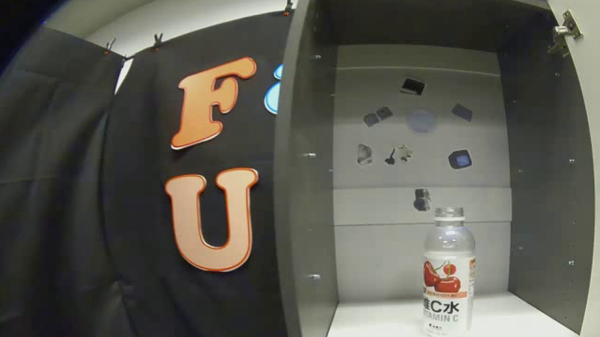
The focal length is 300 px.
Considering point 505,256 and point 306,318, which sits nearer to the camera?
point 306,318

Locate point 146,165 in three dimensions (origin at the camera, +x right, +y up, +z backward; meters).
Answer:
(-0.521, 0.046, -0.915)

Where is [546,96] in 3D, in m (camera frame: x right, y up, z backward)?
(0.374, 0.167, -0.355)

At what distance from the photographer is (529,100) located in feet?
1.36

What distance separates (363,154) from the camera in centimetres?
58.1

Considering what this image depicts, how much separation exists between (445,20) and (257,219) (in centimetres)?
68.7

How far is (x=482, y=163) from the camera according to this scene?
520mm

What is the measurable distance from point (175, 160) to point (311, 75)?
65.8 cm

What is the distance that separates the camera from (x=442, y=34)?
535mm

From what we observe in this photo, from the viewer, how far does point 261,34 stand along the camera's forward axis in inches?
37.81

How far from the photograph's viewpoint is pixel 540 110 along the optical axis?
0.38 metres

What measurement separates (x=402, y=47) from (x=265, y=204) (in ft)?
1.81

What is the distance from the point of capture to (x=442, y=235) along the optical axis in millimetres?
306

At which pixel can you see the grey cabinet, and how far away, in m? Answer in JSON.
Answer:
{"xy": [305, 178], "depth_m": 0.349}

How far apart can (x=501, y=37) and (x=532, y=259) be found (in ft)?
1.72

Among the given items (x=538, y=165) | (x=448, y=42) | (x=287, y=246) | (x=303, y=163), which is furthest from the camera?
(x=448, y=42)

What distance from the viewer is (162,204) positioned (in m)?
0.89

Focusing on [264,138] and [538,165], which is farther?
[264,138]

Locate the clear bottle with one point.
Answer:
(447, 276)
